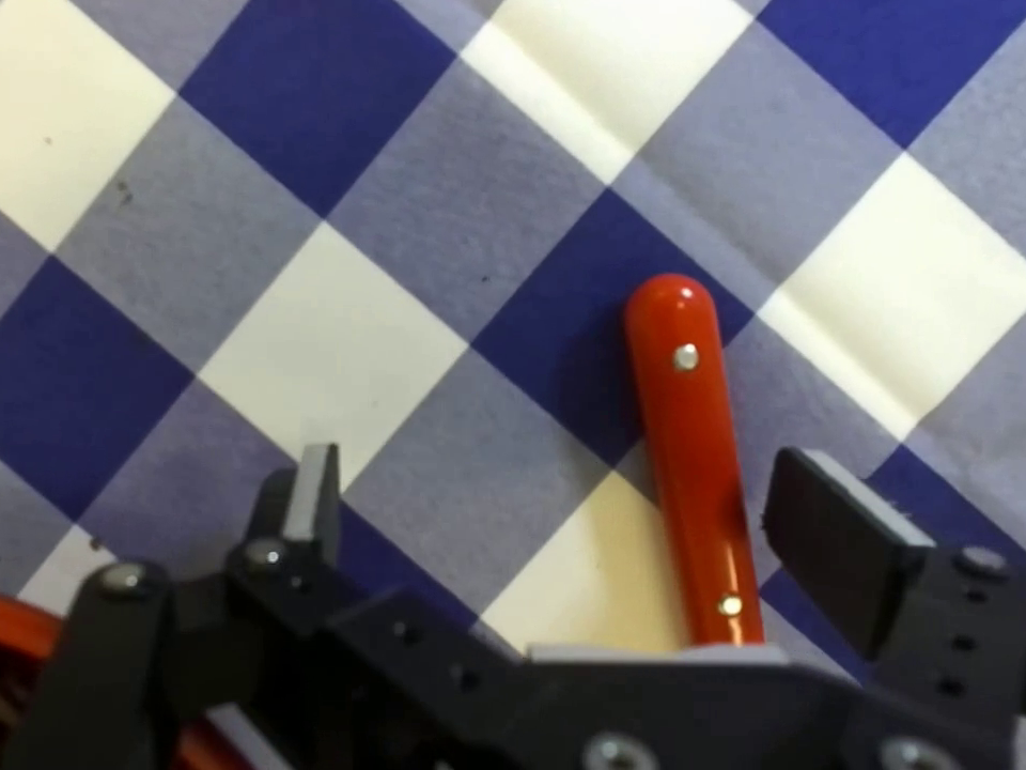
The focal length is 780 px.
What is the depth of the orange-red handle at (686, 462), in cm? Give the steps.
True size ≈ 1.6 cm
Edges: (652, 468), (736, 454)
Size in pixels = √((736 − 652)² + (468 − 454)²) = 85 px
Depth = focal length × true size ÷ size in pixels = 780 × 1.6 ÷ 85 = 14.7 cm
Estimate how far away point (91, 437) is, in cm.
17.1
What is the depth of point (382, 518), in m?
0.17
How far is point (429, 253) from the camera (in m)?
0.16
